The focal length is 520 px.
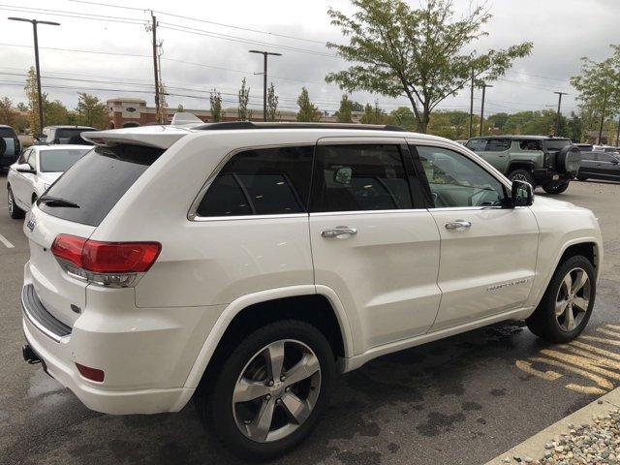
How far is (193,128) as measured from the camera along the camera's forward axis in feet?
8.71

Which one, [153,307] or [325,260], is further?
[325,260]

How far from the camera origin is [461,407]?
329 cm

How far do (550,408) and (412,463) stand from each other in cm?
117

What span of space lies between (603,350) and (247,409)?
10.3ft

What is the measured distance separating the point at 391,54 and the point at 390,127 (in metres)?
16.1

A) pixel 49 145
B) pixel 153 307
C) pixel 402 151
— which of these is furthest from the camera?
pixel 49 145

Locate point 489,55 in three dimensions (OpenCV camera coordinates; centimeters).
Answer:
(650, -639, 1864)

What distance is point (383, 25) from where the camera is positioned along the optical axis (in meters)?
17.9

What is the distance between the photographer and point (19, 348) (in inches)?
162

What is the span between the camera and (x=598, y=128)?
54.5 meters

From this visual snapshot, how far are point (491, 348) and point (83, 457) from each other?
313 cm

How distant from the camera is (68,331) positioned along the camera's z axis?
7.93 feet

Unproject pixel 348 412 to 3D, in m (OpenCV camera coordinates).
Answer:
(0.24, 1.12, 3.22)

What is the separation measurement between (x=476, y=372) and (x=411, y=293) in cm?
117

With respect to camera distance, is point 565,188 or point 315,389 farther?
point 565,188

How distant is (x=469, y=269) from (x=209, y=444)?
1.93 metres

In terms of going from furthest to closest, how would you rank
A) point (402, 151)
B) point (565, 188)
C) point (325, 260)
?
point (565, 188) → point (402, 151) → point (325, 260)

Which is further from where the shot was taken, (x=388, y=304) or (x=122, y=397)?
(x=388, y=304)

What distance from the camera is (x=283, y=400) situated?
272 centimetres

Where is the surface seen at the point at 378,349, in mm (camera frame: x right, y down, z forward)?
(402, 688, 3037)

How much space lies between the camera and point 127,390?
2279 mm

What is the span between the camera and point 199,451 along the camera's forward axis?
2.79m
